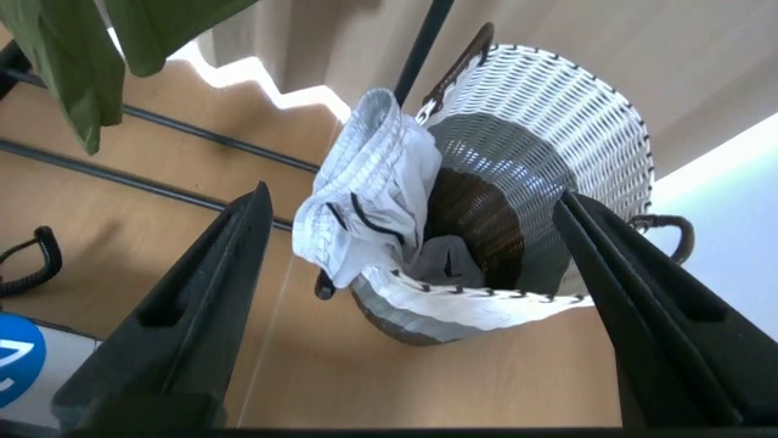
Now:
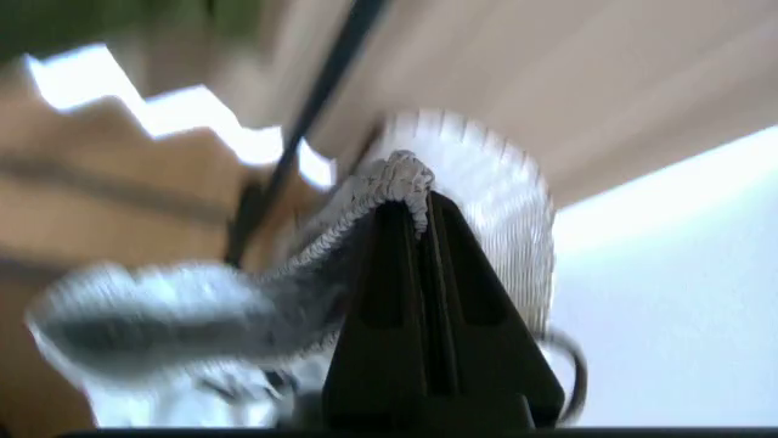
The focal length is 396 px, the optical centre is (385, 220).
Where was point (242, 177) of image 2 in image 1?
hidden
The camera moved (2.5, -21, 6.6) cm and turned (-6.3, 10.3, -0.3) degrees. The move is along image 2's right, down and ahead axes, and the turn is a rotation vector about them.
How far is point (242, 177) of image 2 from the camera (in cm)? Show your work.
Same point in image 1: hidden, so can't triangulate
Depth ≈ 77.3 cm
